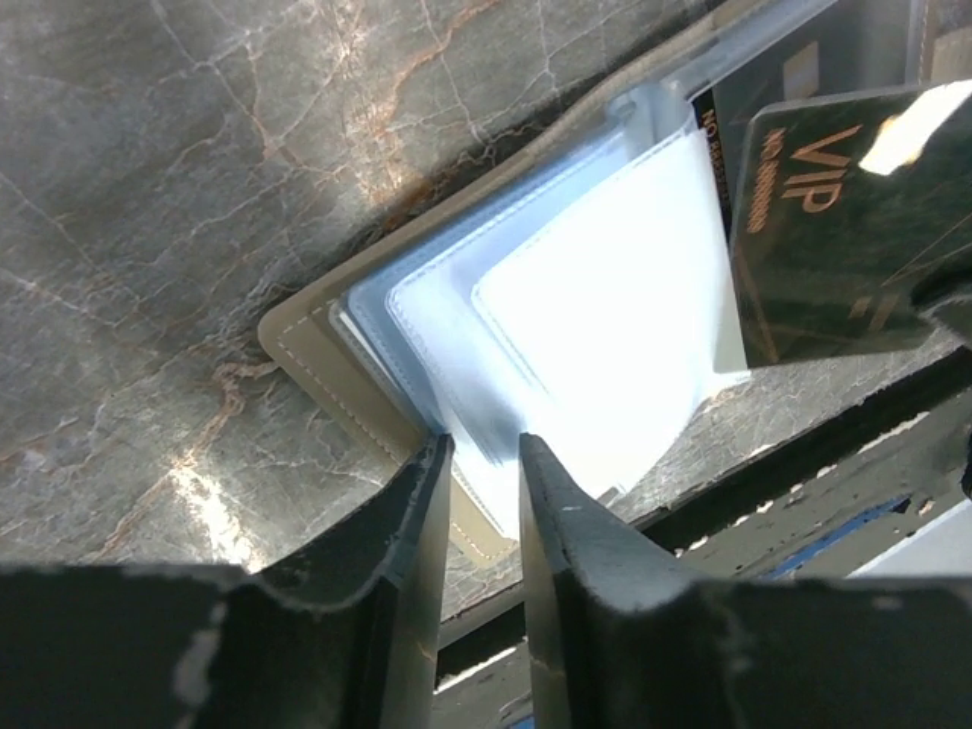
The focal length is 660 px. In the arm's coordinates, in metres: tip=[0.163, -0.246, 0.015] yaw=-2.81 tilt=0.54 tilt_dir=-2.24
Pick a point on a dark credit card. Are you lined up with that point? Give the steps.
Dark credit card: pixel (893, 175)
Spot straight below the gripper: (481, 448)
Offset right in the picture ≈ 0.076 m
Offset up in the picture ≈ 0.060 m
Picture right, in the arm's axes = (cos(yaw), sin(yaw)) = (cos(-2.81), sin(-2.81)) = (-0.946, -0.326)
Picture up, in the arm's axes = (-sin(yaw), cos(yaw)) = (0.326, -0.946)
Move = offset right · picture right + offset up · picture up = 0.076 · (-0.946, -0.326) + 0.060 · (0.326, -0.946) = (-0.052, -0.082) m
New position = tip + move = (0.163, -0.246) + (-0.052, -0.082) = (0.111, -0.328) m
Length of the move = √((-0.052)² + (-0.082)²) = 0.097 m
Lined up (within 0.02 m)? 0.097 ≥ 0.02, so no
